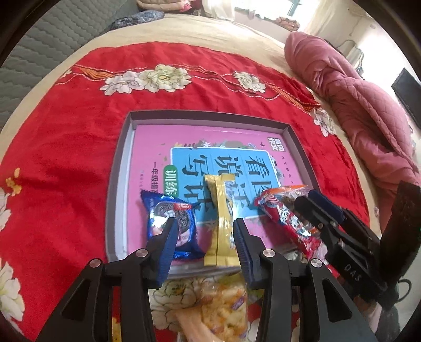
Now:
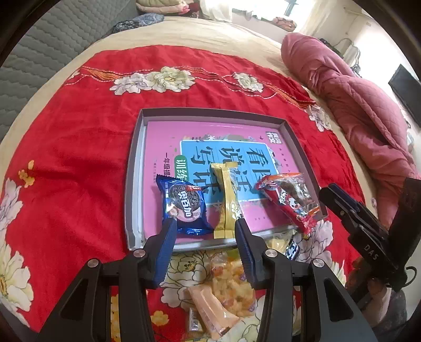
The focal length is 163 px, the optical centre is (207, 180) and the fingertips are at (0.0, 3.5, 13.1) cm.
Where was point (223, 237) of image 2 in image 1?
[215, 264]
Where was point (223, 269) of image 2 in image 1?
[213, 298]
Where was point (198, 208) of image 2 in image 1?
[187, 230]
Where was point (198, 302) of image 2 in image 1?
[186, 328]
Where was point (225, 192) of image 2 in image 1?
[218, 210]
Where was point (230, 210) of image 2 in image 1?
[224, 230]
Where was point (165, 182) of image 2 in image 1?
[150, 200]
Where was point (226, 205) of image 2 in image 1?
[219, 225]
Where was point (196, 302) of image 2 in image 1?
[184, 329]
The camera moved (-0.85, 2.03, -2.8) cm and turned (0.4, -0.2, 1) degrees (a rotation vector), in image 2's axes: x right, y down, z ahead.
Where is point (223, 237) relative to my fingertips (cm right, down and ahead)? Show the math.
Same point in image 1: (215, 264)
Lens distortion: too large to triangulate
Depth ≈ 17.4 cm
Right of the camera ≈ 1.9 cm
Down from the camera ≈ 6.4 cm
Offset = (right, down, depth) − fingertips = (1.9, 6.4, 17.4) − (0.0, 3.5, 13.1) = (1.9, 2.9, 4.3) cm
Between the fingers? no
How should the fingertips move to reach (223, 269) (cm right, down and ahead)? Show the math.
Same point in image 1: (213, 298)
Lens distortion: too large to triangulate
Depth ≈ 15.4 cm
Right of the camera ≈ 1.8 cm
Down from the camera ≈ 9.6 cm
Offset = (right, down, depth) − fingertips = (1.8, 9.6, 15.4) − (0.0, 3.5, 13.1) = (1.8, 6.1, 2.3) cm
Between the fingers? no
